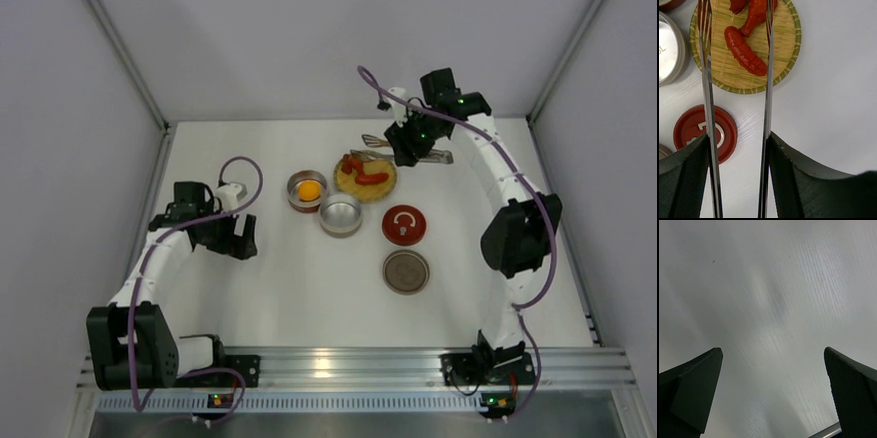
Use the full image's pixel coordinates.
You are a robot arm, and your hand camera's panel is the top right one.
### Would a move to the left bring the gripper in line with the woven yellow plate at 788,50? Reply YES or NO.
NO

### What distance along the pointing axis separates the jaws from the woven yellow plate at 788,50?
7.3 in

